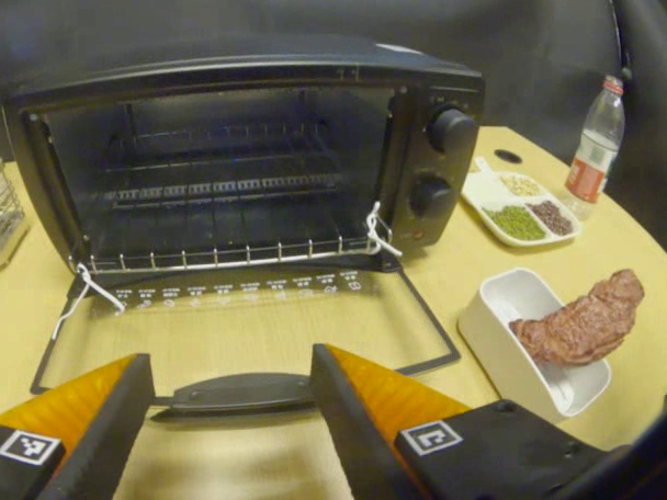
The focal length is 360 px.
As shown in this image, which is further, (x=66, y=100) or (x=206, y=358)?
(x=206, y=358)

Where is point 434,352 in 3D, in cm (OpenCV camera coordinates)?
(8.5, 9.1, 26.1)

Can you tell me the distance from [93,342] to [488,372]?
1.006ft

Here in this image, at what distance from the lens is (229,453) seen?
0.600ft

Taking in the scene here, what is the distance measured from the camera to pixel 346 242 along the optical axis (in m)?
0.295

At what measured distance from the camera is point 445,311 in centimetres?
30.1

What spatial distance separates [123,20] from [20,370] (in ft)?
1.711

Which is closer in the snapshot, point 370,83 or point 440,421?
point 440,421

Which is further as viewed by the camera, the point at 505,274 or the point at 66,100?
the point at 505,274

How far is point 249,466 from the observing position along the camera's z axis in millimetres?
177

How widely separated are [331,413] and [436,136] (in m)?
0.214

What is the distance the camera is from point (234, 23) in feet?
1.301

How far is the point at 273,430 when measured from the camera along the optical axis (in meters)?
0.203

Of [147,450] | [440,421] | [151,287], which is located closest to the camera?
[440,421]

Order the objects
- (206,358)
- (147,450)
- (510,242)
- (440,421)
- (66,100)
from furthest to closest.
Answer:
(510,242) → (206,358) → (147,450) → (66,100) → (440,421)

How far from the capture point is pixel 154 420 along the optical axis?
189 mm

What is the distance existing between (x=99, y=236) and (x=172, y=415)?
179mm

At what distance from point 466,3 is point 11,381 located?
0.868 m

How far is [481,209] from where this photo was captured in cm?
40.0

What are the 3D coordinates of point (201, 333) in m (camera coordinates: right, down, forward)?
(-0.096, 0.076, 0.249)

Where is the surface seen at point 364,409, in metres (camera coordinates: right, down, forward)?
(0.015, 0.060, 0.106)

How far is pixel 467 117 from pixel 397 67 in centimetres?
7.0

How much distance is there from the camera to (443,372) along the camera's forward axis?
25.2cm
